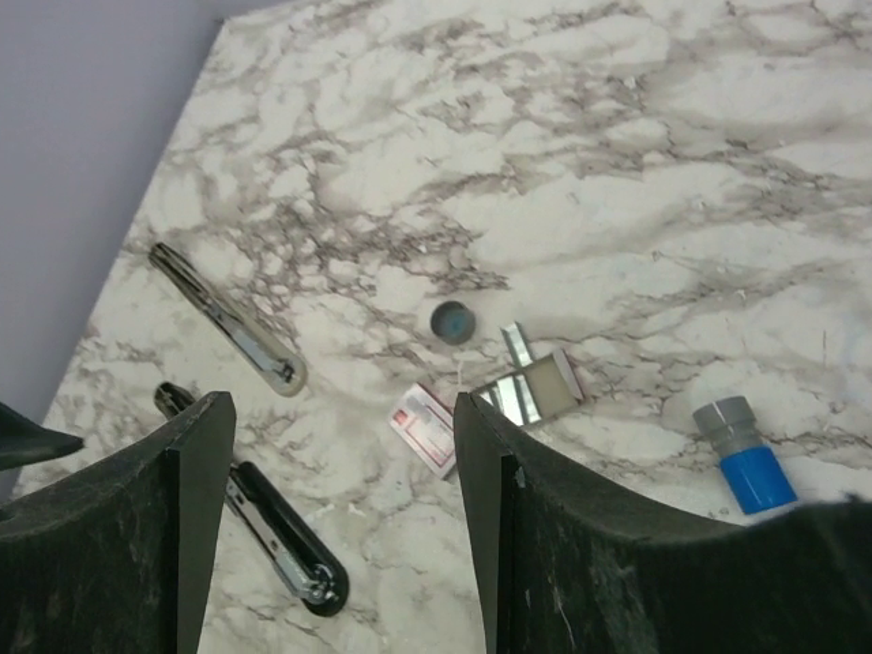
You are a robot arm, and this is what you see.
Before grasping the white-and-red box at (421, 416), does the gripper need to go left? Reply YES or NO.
NO
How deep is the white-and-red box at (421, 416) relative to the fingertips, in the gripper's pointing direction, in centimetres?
15.6 cm
